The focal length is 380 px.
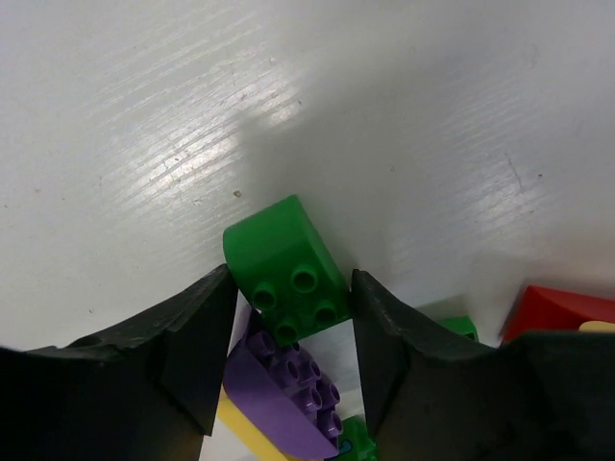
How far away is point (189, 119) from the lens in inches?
5.25

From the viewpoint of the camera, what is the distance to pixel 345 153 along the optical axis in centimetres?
13.5

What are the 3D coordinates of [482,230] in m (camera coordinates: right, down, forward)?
(0.067, -0.002, 0.144)

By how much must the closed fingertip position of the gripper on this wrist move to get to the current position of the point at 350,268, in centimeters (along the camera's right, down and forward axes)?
(2.3, -0.3, 0.3)

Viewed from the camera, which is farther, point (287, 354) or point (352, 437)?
point (287, 354)

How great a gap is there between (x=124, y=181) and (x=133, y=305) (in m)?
0.056

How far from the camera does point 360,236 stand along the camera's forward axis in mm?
147

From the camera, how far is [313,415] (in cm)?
15.0

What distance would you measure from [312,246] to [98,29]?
0.101 metres

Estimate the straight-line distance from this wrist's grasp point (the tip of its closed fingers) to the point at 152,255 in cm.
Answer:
5.8

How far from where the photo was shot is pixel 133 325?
0.282ft

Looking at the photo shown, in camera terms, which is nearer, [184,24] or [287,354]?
[184,24]

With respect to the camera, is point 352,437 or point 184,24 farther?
point 184,24

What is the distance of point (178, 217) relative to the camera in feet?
0.484

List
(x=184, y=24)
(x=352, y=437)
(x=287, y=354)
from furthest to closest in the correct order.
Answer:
1. (x=287, y=354)
2. (x=184, y=24)
3. (x=352, y=437)

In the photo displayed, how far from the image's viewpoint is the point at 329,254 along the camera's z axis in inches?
5.80

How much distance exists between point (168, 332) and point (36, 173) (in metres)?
0.107

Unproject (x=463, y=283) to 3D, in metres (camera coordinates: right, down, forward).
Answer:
(0.064, 0.020, 0.153)

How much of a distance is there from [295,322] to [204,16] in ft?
0.348

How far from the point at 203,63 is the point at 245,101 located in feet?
0.060

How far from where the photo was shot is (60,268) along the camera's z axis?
0.521ft

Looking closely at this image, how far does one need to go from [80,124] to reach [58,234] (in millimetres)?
48

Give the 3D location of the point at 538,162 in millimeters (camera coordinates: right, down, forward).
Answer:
(83, -25, 133)

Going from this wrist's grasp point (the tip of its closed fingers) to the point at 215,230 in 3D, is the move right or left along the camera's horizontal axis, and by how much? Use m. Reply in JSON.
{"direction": "left", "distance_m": 0.030}

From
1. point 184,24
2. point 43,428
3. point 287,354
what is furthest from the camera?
point 287,354

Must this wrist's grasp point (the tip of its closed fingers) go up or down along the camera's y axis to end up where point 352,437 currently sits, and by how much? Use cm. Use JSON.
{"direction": "down", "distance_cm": 2.8}

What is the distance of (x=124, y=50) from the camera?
125 millimetres
